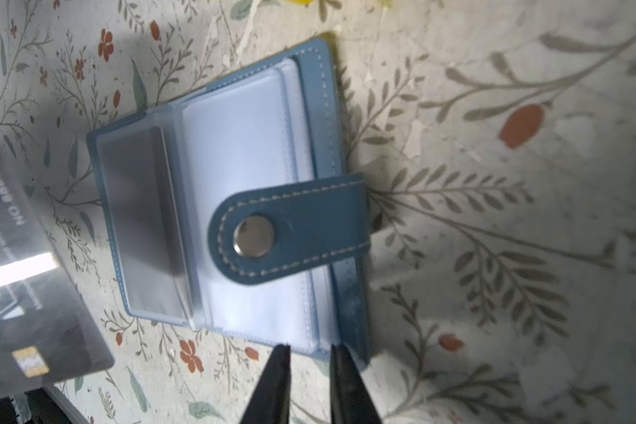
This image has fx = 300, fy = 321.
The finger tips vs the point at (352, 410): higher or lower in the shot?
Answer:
higher
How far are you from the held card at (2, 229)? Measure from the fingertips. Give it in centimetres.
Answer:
around 10.4 centimetres
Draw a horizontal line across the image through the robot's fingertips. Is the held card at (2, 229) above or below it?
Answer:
above
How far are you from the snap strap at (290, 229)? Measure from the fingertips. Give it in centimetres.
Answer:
around 4.6 centimetres
